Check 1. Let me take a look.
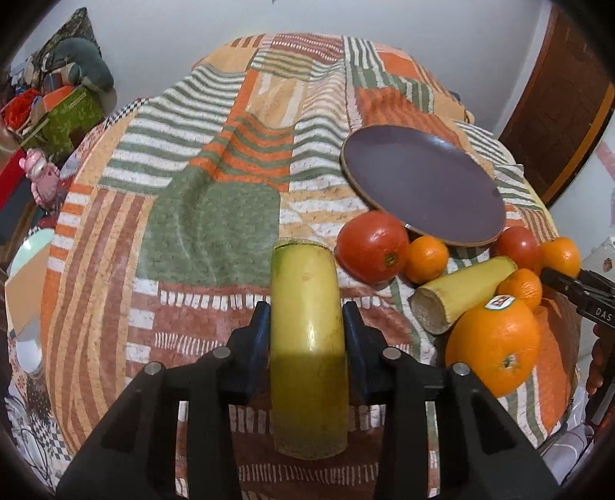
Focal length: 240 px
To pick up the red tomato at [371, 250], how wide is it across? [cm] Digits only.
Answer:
4.6
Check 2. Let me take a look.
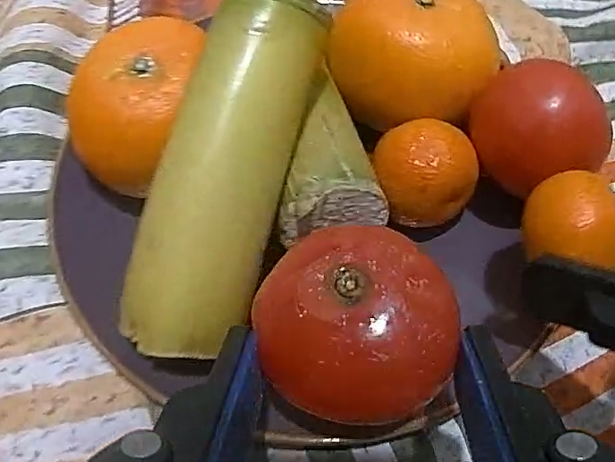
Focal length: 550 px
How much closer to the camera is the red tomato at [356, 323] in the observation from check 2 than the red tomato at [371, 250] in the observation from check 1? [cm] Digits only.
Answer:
2.6
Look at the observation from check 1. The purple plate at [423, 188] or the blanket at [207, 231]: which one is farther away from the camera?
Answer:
purple plate
